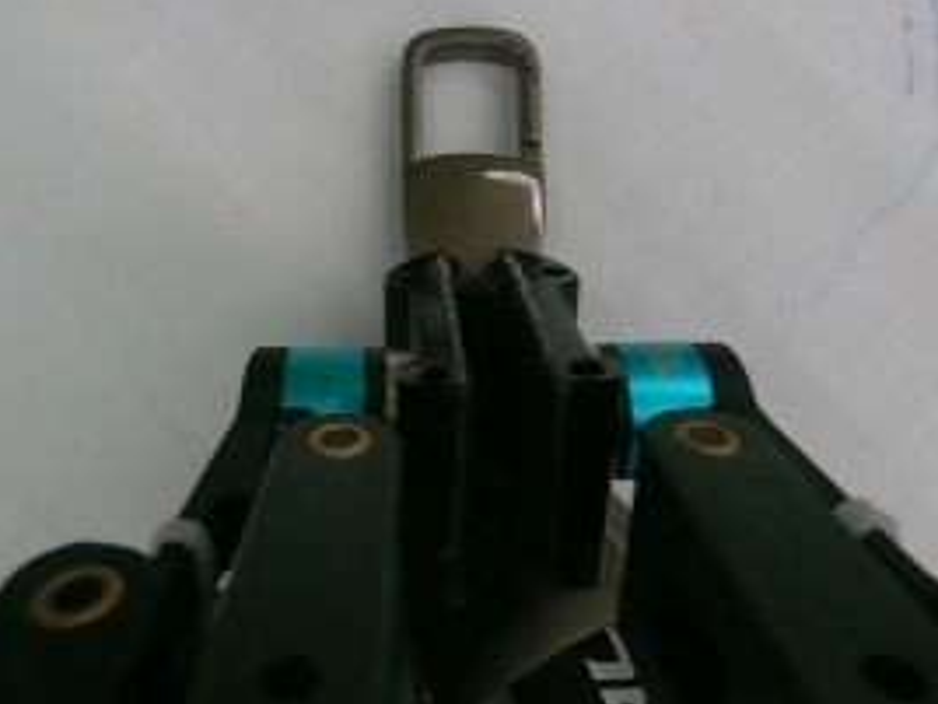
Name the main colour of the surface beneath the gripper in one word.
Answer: White
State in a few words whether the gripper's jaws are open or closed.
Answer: Partly open, with a gap
how wide the dark metal snap hook at 477,134 is? A rough figure will do.
Answer: about 2 cm
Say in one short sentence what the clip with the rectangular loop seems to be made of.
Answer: The clip seems to be made of dark, shiny metal.
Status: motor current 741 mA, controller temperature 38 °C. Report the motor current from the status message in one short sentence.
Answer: The motor current is 741 mA.
What is the distance between the camera and the dark metal snap hook at 477,134? A rough figure will do.
Answer: about 12 cm
